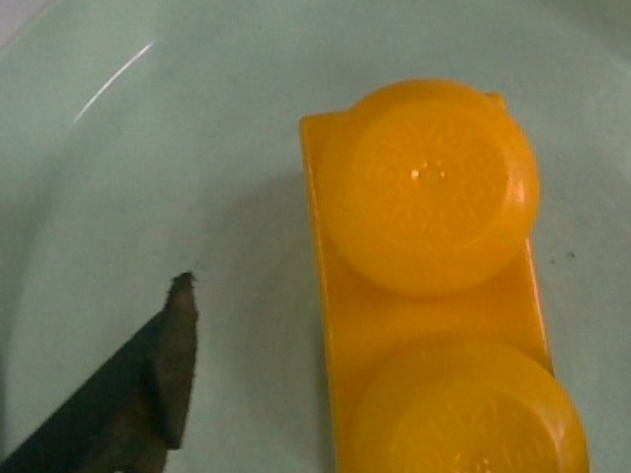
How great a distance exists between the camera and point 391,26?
0.14 m

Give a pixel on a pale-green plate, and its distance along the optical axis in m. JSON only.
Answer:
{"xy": [45, 185], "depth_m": 0.133}

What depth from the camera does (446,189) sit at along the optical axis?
3.06 inches

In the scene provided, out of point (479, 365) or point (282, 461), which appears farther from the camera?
point (282, 461)

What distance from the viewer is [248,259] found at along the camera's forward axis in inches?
5.25

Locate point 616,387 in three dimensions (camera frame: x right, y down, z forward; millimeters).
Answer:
(56, 28, 128)

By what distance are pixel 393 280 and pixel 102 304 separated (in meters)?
0.07

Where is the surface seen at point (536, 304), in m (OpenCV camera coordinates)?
(0.028, 0.009, 0.088)

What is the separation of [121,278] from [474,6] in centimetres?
8.7

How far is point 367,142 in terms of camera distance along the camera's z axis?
0.276 ft

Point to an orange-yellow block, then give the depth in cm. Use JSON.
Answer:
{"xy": [438, 332], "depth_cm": 8.9}

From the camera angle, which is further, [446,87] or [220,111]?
[220,111]

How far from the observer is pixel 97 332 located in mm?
133

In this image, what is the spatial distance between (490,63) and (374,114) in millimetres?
63

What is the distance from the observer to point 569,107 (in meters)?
0.13

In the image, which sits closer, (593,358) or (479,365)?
(479,365)

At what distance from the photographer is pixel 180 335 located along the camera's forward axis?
96 mm

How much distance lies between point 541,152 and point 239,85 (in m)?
0.06

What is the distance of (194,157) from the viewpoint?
0.14 meters
